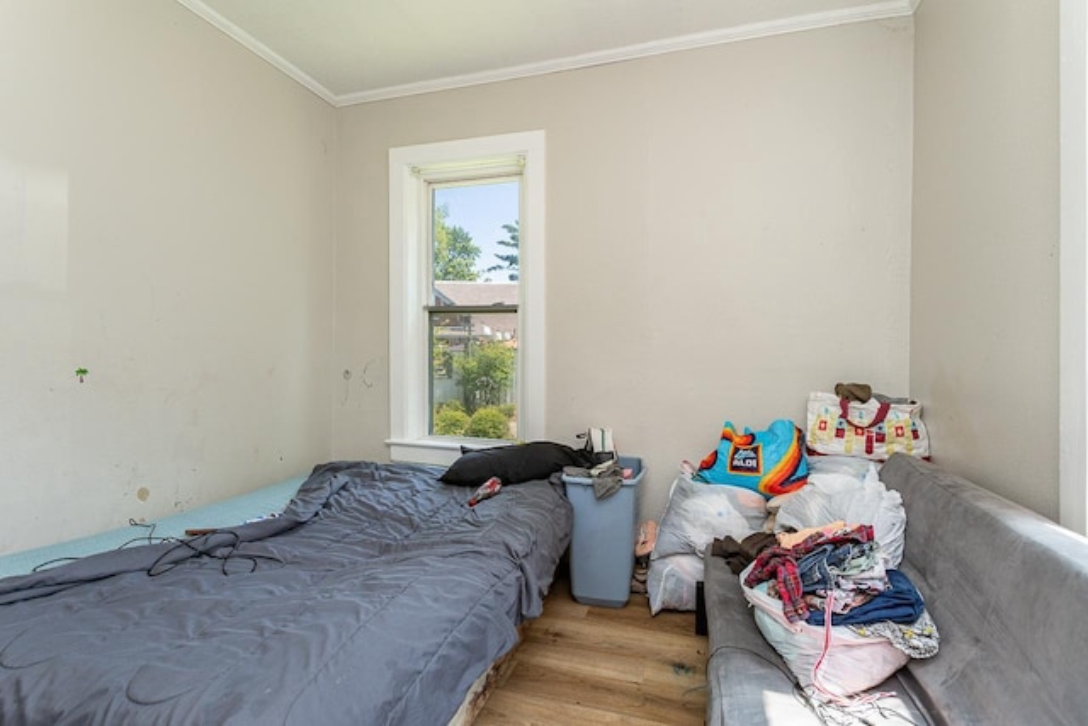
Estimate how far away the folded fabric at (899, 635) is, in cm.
128.2
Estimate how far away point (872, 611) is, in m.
1.337
